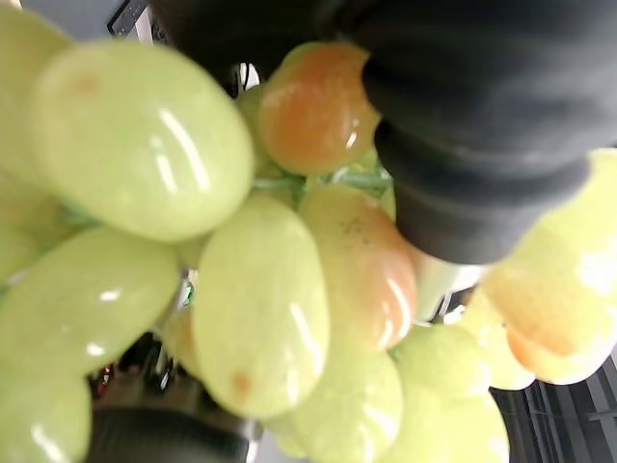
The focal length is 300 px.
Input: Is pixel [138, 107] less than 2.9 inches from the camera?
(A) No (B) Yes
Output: B
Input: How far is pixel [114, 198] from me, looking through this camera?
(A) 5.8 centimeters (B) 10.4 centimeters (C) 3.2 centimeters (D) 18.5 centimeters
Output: A
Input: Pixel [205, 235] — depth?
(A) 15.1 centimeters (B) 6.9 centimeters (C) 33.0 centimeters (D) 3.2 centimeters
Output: B
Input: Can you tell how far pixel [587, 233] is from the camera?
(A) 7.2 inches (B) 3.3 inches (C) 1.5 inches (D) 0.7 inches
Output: B
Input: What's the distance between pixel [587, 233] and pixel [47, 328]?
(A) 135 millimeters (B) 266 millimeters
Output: A
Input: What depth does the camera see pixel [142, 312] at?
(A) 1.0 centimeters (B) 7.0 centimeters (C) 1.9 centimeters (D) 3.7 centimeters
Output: B
